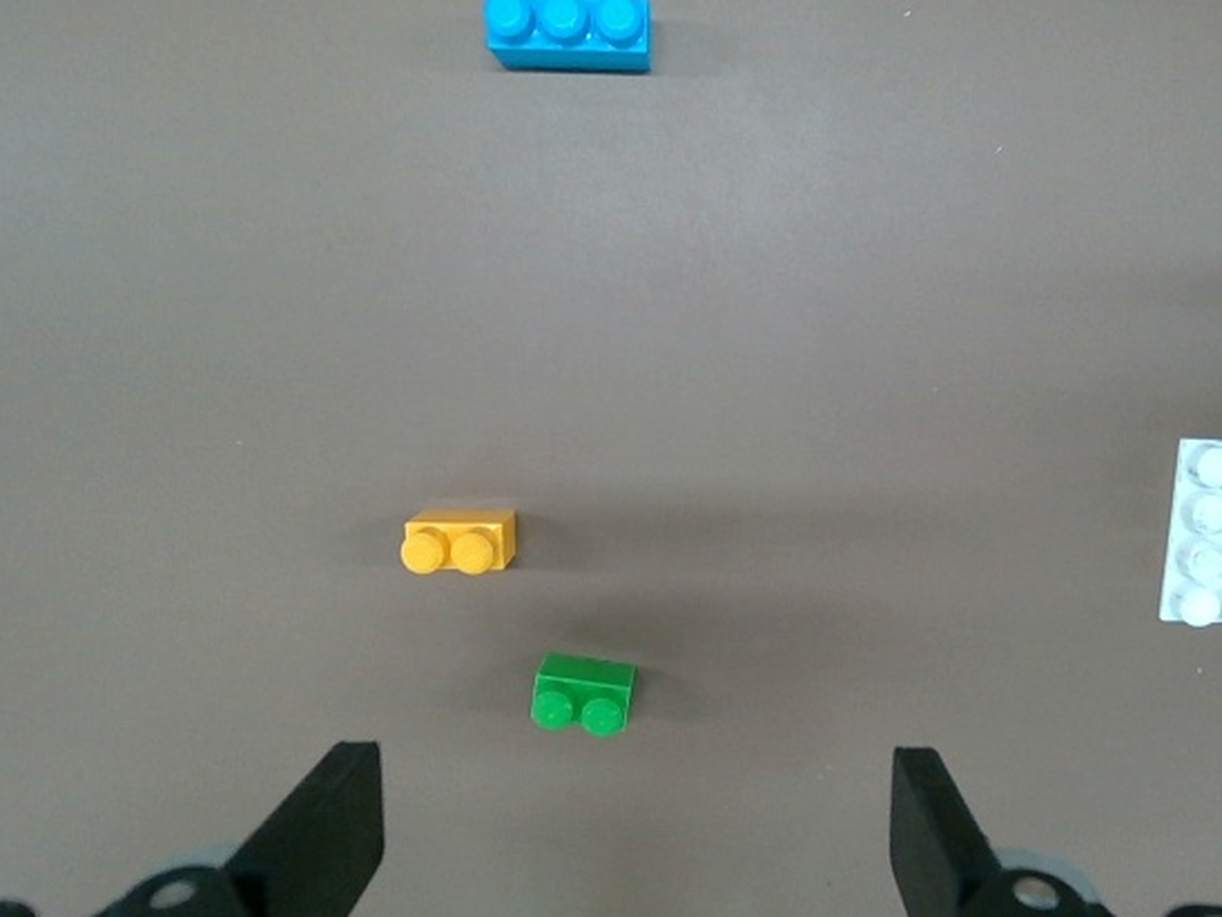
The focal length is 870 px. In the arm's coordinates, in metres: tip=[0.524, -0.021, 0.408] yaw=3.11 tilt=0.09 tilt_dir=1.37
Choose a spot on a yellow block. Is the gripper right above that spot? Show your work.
Yellow block: at (473, 541)
Where the gripper would land: (690, 421)
Gap right in the image: about -0.132 m
Gap up in the image: about -0.062 m
Image right, in the arm's axes = (cos(yaw), sin(yaw)) = (cos(3.11), sin(3.11)) = (-1.000, 0.032)
Image up, in the arm's axes = (-sin(yaw), cos(yaw)) = (-0.032, -1.000)
Move = gap right * image right + gap up * image up = -0.132 * (-1.000, 0.032) + (-0.062) * (-0.032, -1.000) = (0.134, 0.058) m
Goal = tip + move = (0.524, -0.021) + (0.134, 0.058) = (0.658, 0.037) m
Distance to move = sqrt(0.134^2 + 0.058^2) = 0.146 m
Lined up (within 0.02 m)? 0.146 >= 0.02, so no
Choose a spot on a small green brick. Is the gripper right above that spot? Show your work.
Small green brick: at (578, 690)
Where the gripper would land: (690, 421)
Gap right in the image: about -0.074 m
Gap up in the image: about -0.165 m
Image right, in the arm's axes = (cos(yaw), sin(yaw)) = (cos(3.11), sin(3.11)) = (-1.000, 0.032)
Image up, in the arm's axes = (-sin(yaw), cos(yaw)) = (-0.032, -1.000)
Move = gap right * image right + gap up * image up = -0.074 * (-1.000, 0.032) + (-0.165) * (-0.032, -1.000) = (0.079, 0.163) m
Goal = tip + move = (0.524, -0.021) + (0.079, 0.163) = (0.603, 0.142) m
Distance to move = sqrt(0.079^2 + 0.163^2) = 0.181 m
Lined up (within 0.02 m)? 0.181 >= 0.02, so no
